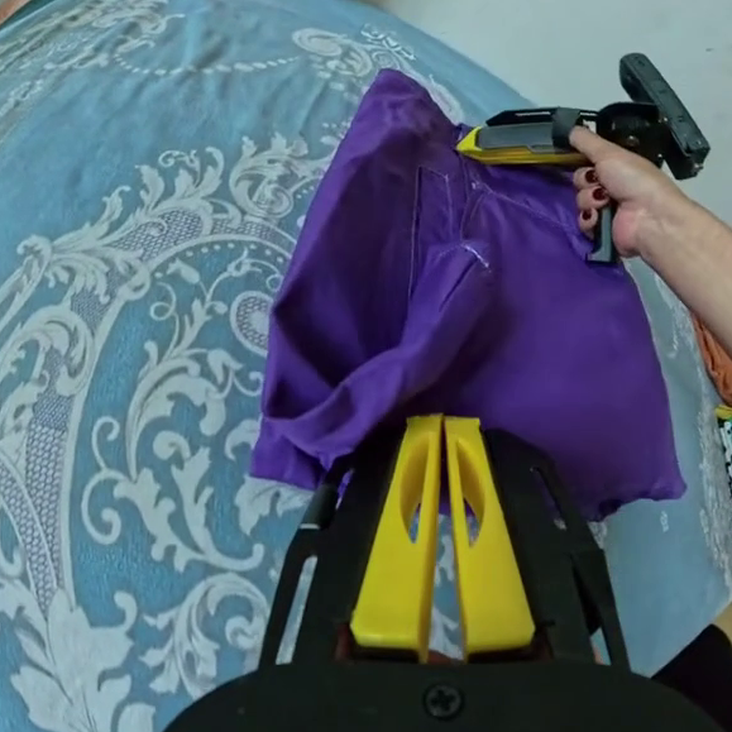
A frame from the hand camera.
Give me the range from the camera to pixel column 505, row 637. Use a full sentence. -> Along the camera's viewing axis, pixel column 505, row 637 is 5 centimetres out.
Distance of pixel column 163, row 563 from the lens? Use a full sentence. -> The distance between the lens and pixel column 163, row 563 is 16 centimetres.
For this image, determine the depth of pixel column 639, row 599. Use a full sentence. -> Pixel column 639, row 599 has a depth from the camera of 27 centimetres.
